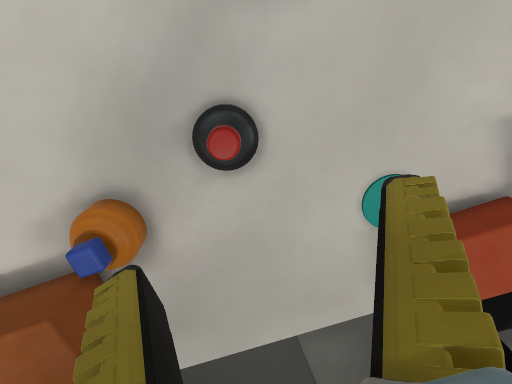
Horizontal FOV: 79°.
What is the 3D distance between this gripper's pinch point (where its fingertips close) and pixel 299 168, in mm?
378

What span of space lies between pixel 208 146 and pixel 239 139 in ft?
0.144

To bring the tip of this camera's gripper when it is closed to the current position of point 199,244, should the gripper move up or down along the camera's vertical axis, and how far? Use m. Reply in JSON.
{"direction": "down", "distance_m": 0.067}

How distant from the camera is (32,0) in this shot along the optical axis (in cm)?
41.4

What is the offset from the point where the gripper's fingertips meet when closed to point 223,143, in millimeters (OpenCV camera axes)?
(-49, -92, 288)

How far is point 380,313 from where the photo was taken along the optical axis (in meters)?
0.071

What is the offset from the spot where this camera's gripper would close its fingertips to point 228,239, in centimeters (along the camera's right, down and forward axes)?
(-5.3, 5.8, 41.1)

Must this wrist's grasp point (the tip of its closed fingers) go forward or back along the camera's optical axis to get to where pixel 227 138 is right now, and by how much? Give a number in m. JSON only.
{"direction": "forward", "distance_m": 0.285}

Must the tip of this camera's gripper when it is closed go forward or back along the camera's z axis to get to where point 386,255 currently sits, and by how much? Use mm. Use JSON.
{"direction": "back", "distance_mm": 51}

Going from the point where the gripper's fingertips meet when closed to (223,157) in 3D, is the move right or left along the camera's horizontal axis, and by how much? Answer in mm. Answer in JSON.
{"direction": "left", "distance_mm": 49}

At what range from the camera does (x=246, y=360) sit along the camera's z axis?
5.930 feet

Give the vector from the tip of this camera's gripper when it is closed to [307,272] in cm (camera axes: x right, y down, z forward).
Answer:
(9.1, 12.4, 43.9)

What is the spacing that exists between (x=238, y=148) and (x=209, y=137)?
0.138 feet

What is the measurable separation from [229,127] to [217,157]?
4.5 cm

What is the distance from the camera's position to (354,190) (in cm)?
52.0

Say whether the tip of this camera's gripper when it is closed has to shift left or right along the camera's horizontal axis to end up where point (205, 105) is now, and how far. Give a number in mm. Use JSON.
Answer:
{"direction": "left", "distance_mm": 80}

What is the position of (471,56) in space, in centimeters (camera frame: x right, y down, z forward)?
(31.1, -19.5, 44.9)

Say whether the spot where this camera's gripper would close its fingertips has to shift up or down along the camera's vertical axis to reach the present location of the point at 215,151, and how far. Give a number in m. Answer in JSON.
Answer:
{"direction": "up", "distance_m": 0.082}

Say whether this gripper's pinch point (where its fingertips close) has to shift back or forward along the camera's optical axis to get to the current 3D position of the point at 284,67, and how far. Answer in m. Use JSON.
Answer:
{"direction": "forward", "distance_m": 0.311}

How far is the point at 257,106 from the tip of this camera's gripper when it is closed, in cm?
36.4
